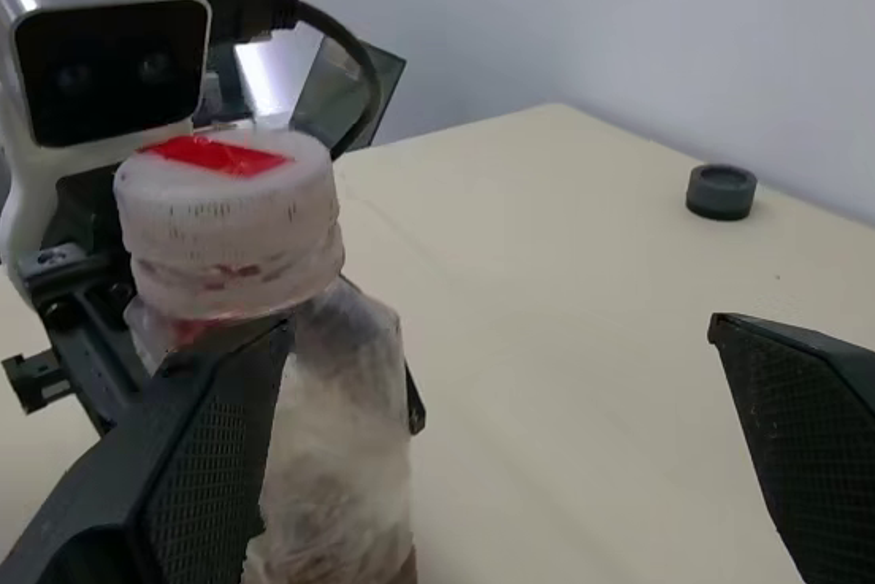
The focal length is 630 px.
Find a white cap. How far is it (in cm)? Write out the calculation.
Pixel: (227, 213)
Endpoints: (123, 238), (337, 212)
Apparent size = sqrt((337 - 123)^2 + (238 - 212)^2) = 216 px
True size ≈ 3.9 cm
Distance = focal length * true size / apparent size = 630 * 3.9 / 216 = 11.4 cm
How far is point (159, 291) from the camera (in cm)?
11.4
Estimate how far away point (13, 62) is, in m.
0.130
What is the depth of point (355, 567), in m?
0.157
